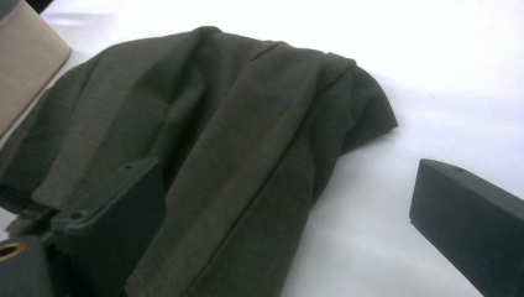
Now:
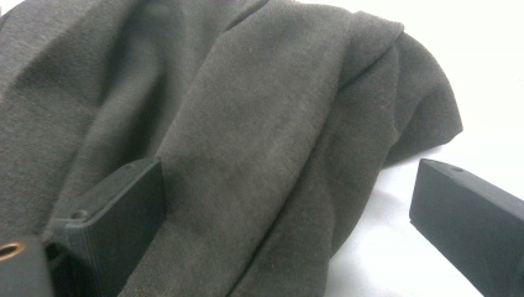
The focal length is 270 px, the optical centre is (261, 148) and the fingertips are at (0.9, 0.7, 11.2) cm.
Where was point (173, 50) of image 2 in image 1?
[214, 75]
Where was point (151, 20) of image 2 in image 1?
[201, 57]
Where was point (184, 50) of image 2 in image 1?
[221, 75]
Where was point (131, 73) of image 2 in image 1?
[189, 87]
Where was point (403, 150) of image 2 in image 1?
[358, 137]
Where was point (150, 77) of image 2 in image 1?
[199, 90]
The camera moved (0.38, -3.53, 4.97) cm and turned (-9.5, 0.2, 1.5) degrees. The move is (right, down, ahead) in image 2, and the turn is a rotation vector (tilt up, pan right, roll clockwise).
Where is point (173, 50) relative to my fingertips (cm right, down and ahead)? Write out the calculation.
Same point in image 1: (214, 75)
Lens distortion: small
With the camera's turn undone = (214, 75) rotated by (9.5, -0.2, -1.5) degrees = (207, 26)
Disparity in x = 207 - 173 = 34 px
Pixels from centre = 207 - 261 = -54 px
Depth = (focal length * move right - pixels from centre * move ahead) / disparity = (270 * 0.38 - (-54) * 4.97) / 34 = (102.6 - (-268.38)) / 34 = 370.98 / 34 = 10.9 cm
Right of the camera = (x - centre x) * depth / focal length = (173 - 261) * 10.9 / 270 = -3.6 cm
Down from the camera = (y - centre y) * depth / focal length = (50 - 148) * 10.9 / 270 = -4.0 cm
From the fingertips = (right, down, depth) - fingertips = (-3.6, -4.0, 10.9) - (0.9, 0.7, 11.2) = (-4.5, -4.7, -0.3) cm
If I closed now, would that point be between the fingertips? no
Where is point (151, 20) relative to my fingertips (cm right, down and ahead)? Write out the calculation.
Same point in image 1: (201, 57)
Lens distortion: small
With the camera's turn undone = (201, 57) rotated by (9.5, -0.2, -1.5) degrees = (192, 5)
Disparity in x = 192 - 151 = 41 px
Pixels from centre = 192 - 261 = -69 px
Depth = (focal length * move right - pixels from centre * move ahead) / disparity = (270 * 0.38 - (-69) * 4.97) / 41 = (102.6 - (-342.93)) / 41 = 445.53 / 41 = 10.9 cm
Right of the camera = (x - centre x) * depth / focal length = (151 - 261) * 10.9 / 270 = -4.4 cm
Down from the camera = (y - centre y) * depth / focal length = (20 - 148) * 10.9 / 270 = -5.2 cm
From the fingertips = (right, down, depth) - fingertips = (-4.4, -5.2, 10.9) - (0.9, 0.7, 11.2) = (-5.3, -5.9, -0.3) cm
If I closed now, would that point be between the fingertips? no
